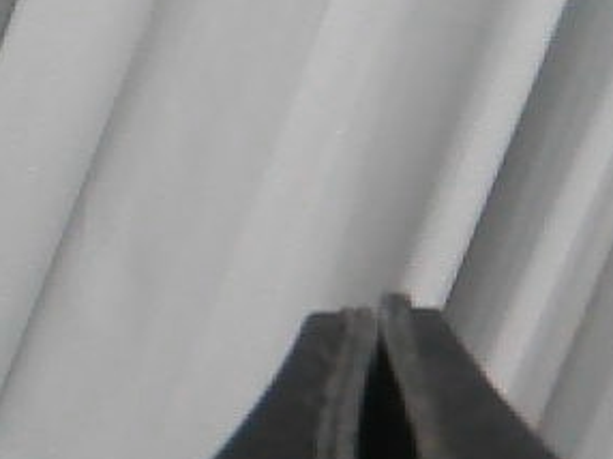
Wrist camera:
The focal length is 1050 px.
**Question:** I'm wondering how far pixel (110,37) is from pixel (397,91). Answer in mm. Just the number.
**Answer:** 185

**Question:** In this picture, how far from the camera is pixel (110,37), in mm? Just the number.
**Answer:** 650

**Question:** How far from pixel (393,82) is pixel (206,318), in mm? Just the number.
**Answer:** 191

**Question:** Estimate the distance between the camera and pixel (393,82). Answer in mm. Just the number.
**Answer:** 673

**Question:** What distance separates pixel (545,402) from the camera, in mm? Just the number.
**Answer:** 740

